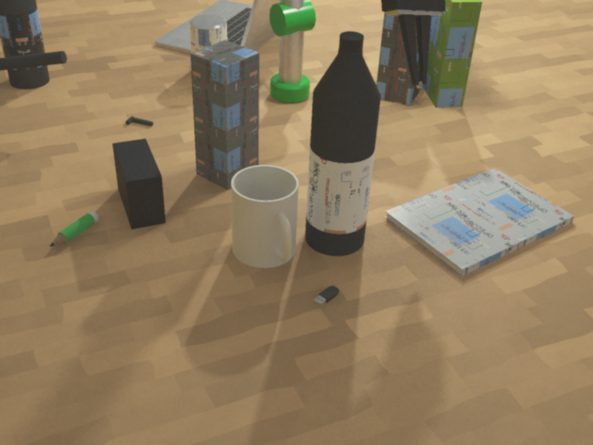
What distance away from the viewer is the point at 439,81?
1405mm

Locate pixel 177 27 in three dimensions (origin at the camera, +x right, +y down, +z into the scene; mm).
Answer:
(-274, -448, 1687)

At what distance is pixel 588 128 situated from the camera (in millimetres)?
1389

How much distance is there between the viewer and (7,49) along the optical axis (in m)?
1.39

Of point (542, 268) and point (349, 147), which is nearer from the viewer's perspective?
point (349, 147)

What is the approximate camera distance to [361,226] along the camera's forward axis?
1.03 m

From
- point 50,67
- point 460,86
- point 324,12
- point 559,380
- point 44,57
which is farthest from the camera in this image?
point 324,12

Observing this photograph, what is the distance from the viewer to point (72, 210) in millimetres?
1113

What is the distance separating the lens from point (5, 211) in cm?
110.4

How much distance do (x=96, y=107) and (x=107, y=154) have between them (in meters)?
0.18

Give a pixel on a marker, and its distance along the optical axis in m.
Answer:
(75, 228), 1.051 m

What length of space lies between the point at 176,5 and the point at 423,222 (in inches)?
40.87

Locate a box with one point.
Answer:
[225, 110]

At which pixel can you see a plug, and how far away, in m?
(326, 295), 0.965 m

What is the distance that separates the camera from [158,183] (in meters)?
1.05

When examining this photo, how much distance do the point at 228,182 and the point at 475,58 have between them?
759mm

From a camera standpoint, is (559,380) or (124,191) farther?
(124,191)

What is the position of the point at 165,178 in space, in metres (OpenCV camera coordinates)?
(-0.213, -0.072, 1.195)

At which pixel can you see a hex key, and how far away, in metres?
(138, 121), 1.335 metres

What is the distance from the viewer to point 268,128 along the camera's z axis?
134.2 cm

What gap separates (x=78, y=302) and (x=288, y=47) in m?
0.66
